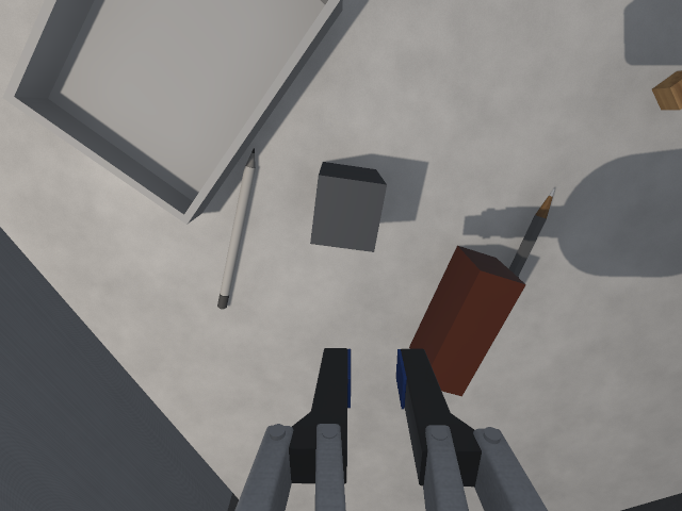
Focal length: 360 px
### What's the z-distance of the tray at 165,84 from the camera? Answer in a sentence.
That's 26.1cm.

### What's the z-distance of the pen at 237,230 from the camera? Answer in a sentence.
That's 29.7cm.

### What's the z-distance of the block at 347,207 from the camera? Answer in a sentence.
That's 23.0cm.

